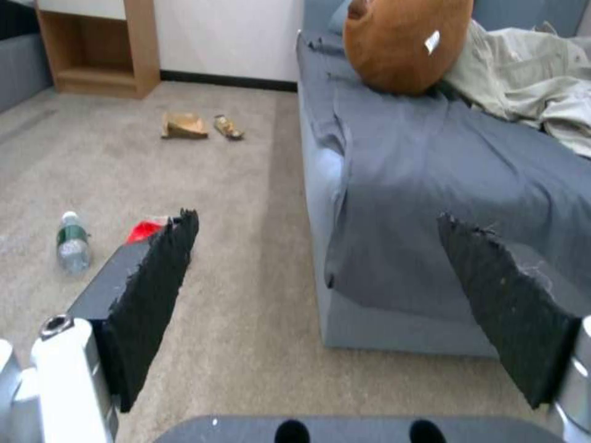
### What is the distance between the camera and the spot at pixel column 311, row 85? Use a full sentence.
The photo places the spot at pixel column 311, row 85 at a depth of 71.6 centimeters.

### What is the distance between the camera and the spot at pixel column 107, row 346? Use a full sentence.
The photo places the spot at pixel column 107, row 346 at a depth of 6.7 centimeters.

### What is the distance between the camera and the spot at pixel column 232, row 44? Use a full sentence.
The photo places the spot at pixel column 232, row 44 at a depth of 175.2 centimeters.

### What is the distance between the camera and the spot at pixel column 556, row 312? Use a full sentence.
The photo places the spot at pixel column 556, row 312 at a depth of 7.4 centimeters.

